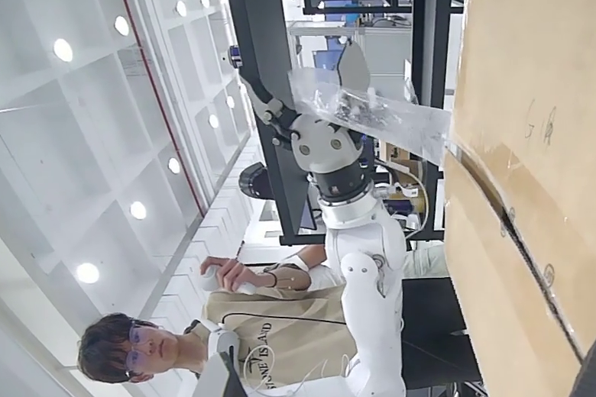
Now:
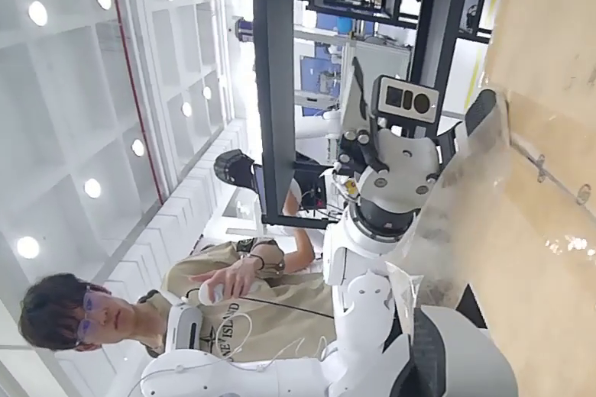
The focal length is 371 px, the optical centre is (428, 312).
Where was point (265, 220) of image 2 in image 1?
[283, 241]
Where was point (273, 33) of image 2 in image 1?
[263, 56]
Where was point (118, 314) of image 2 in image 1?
[162, 343]
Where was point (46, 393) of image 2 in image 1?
out of view
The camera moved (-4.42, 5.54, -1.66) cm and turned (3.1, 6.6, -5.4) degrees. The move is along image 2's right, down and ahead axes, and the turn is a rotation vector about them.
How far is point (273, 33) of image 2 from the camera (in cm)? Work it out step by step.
In image 1: (263, 56)
Lens distortion: too large to triangulate
Estimated depth ≈ 65.6 cm
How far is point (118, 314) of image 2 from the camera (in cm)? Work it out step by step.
In image 1: (162, 343)
Lens distortion: too large to triangulate
Estimated depth ≈ 95.5 cm
